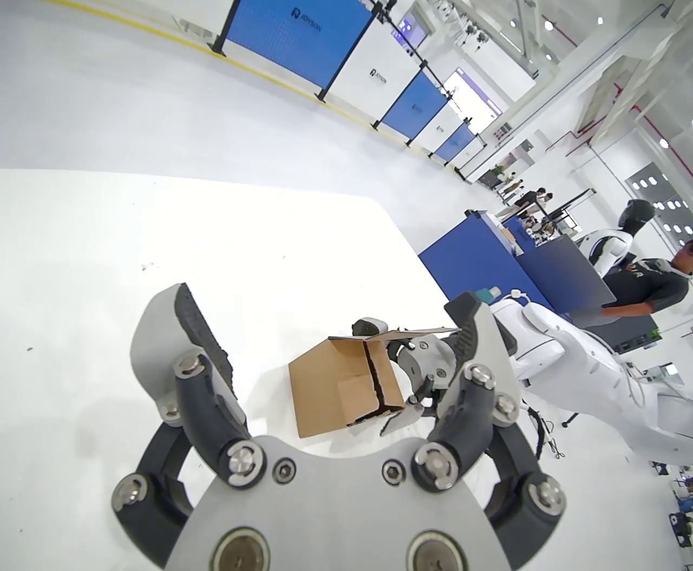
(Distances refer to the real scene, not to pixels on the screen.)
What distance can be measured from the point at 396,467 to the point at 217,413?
4.9cm

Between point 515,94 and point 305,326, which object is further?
point 515,94

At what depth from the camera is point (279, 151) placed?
196.5 centimetres

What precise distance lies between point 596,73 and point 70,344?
7.60 m

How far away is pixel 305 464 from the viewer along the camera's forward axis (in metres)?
0.06

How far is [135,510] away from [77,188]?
1.077 feet

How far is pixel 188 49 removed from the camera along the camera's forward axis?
77.34 inches

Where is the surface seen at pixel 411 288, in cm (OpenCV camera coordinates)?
(16.6, -0.9, 58.3)

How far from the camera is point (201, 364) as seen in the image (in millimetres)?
78

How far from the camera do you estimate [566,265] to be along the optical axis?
2.950 feet

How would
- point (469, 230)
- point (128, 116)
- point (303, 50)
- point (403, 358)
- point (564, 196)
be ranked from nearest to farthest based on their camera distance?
point (403, 358) → point (469, 230) → point (128, 116) → point (303, 50) → point (564, 196)

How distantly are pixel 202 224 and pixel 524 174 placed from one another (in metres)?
7.49

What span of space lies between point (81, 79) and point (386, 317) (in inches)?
74.58

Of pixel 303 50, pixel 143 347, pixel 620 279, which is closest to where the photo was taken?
pixel 143 347

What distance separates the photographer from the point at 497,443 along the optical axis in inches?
2.97

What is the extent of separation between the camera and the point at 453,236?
3.387 feet

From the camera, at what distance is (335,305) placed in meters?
0.40

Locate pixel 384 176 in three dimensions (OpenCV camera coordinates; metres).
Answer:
(0.588, -1.467, 3.233)

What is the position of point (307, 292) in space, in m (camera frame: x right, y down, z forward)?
(-0.044, 0.001, 0.380)

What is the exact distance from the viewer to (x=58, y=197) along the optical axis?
0.23 meters

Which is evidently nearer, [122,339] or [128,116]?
[122,339]

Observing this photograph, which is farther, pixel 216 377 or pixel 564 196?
pixel 564 196

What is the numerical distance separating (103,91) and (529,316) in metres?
2.00
